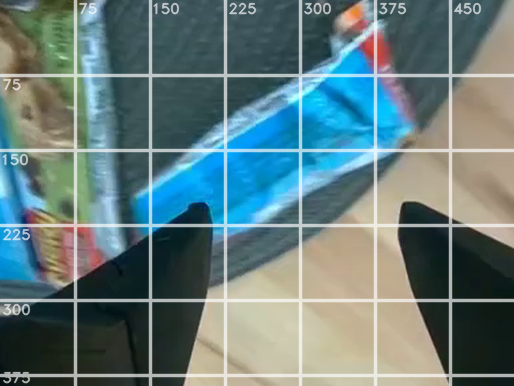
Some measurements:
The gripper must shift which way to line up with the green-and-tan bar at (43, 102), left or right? left
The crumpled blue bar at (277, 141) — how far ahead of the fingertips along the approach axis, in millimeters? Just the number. 28
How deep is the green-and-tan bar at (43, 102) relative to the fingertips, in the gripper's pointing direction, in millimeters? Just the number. 35
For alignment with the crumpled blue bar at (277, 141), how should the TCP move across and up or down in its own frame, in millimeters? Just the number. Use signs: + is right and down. -10, -13
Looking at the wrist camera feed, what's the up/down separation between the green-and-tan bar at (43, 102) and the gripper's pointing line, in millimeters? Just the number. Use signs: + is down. -23
